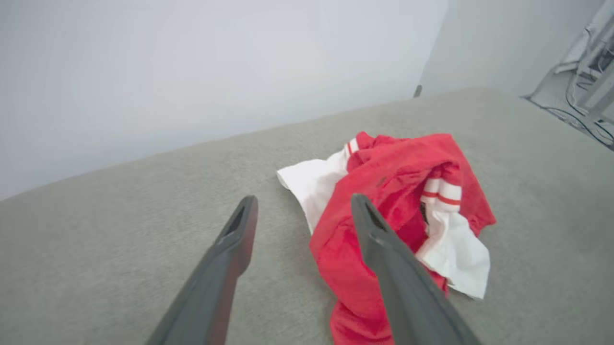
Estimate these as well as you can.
> Of the two, the surface at (196, 26) and the surface at (309, 74), which one is farther back? Answer in a sentence.
I think the surface at (309, 74).
> Of the two, the surface at (373, 245) and the surface at (508, 281), which one is farther back? Answer in a sentence.
I think the surface at (508, 281).
> Of the two, the surface at (461, 97) and the surface at (555, 148), which one is farther back? Answer in a sentence.
I think the surface at (461, 97).
> Depth reading at the surface at (84, 134), in inches? Tell me briefly.
Depth: 15.6 inches.
> How far is the surface at (196, 26) located from the surface at (508, 281), in inches? Tell me briefly.
Just about 21.1 inches.
> What's the distance between the surface at (555, 148) and the surface at (373, 245), in inches? Tell me briefly.
22.1 inches
> what's the real distance the surface at (84, 134) to the surface at (461, 97)
[inches] Tell me briefly.
Close to 30.4 inches.
